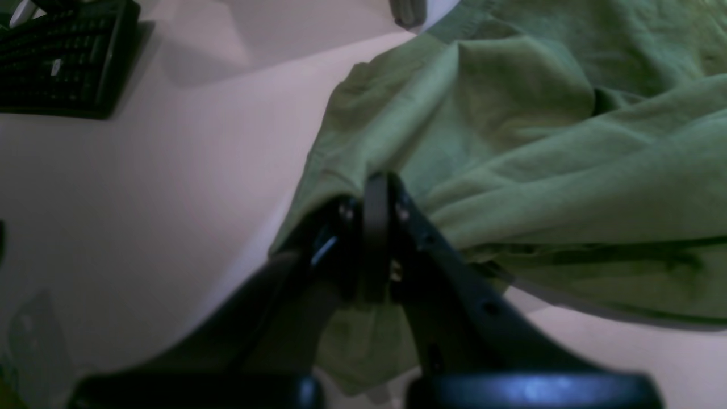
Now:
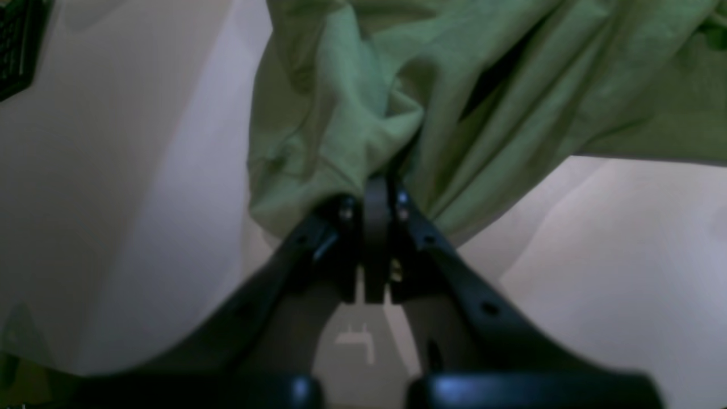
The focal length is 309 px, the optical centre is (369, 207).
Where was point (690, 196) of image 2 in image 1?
out of view
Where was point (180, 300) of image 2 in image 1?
out of view
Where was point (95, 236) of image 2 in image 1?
[118, 325]
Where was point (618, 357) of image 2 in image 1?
out of view
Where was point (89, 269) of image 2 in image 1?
[101, 360]
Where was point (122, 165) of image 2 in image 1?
[170, 256]
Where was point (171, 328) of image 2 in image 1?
out of view
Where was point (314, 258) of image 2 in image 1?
on the gripper
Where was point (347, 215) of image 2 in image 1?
on the gripper
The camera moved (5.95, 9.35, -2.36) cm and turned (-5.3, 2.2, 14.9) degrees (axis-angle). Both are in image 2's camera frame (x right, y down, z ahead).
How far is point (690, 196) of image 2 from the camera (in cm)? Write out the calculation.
In image 1: out of view, so can't triangulate
Estimated depth ≈ 13.8 cm
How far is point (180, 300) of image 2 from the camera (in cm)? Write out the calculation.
In image 1: out of view, so can't triangulate
Estimated depth ≈ 22.6 cm
